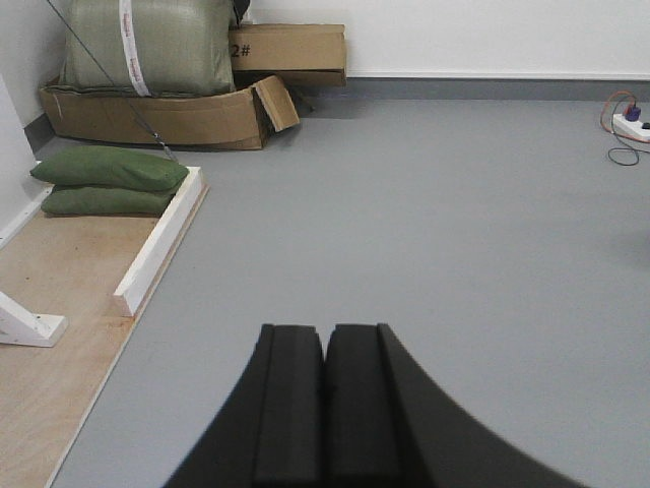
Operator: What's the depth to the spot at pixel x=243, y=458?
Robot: 89 mm.
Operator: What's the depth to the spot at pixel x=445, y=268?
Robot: 1503 mm.
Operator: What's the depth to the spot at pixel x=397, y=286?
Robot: 1448 mm.
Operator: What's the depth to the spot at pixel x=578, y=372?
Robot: 1199 mm.
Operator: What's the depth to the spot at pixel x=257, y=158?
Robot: 2076 mm.
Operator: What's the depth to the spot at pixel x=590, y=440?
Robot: 1060 mm.
